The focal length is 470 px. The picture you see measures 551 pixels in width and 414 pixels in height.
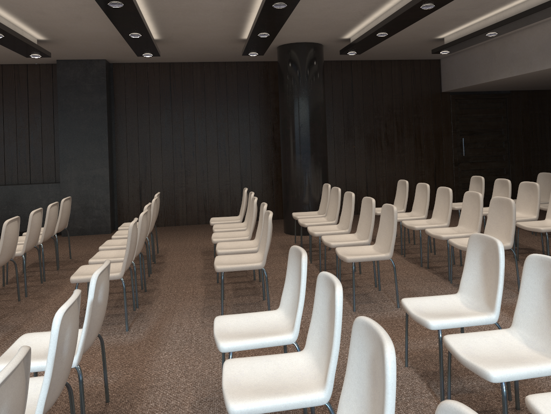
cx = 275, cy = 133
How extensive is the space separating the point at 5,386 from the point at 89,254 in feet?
19.4

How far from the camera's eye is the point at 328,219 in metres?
6.44

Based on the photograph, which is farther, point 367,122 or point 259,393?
point 367,122

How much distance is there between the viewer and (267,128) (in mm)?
9381

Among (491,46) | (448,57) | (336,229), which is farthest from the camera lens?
(448,57)

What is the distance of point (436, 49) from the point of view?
306 inches

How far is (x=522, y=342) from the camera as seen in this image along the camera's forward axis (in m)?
2.45

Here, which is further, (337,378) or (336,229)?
(336,229)

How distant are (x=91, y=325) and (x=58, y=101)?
679 centimetres

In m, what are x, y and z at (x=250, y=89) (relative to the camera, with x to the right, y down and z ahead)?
(-0.50, -0.89, 9.34)

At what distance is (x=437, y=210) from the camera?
19.8 feet

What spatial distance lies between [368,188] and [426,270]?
4.25 meters

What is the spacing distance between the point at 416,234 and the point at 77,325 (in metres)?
6.25

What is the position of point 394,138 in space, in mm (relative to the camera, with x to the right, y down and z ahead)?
(2469, 87, 9770)

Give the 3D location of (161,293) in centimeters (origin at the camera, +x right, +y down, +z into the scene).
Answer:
(-120, 167, 495)

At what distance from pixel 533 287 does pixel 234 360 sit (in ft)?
5.32

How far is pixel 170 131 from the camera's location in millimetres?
9096

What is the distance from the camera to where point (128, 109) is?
8.99 m

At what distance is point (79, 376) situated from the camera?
239 centimetres

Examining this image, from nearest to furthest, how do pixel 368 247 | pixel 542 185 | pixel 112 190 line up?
pixel 368 247, pixel 542 185, pixel 112 190

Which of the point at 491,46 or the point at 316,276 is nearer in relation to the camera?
the point at 316,276

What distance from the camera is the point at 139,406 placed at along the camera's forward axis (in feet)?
9.23

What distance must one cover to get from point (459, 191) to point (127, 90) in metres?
7.09
